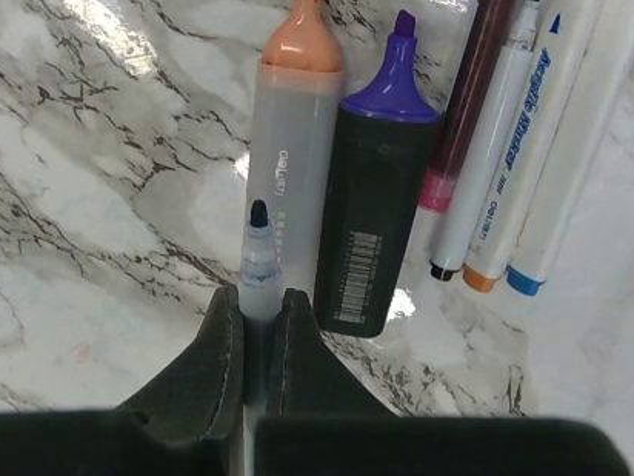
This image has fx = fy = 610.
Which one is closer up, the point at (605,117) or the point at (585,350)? the point at (605,117)
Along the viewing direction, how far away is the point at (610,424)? 8.5 inches
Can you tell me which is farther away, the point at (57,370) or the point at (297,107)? the point at (57,370)
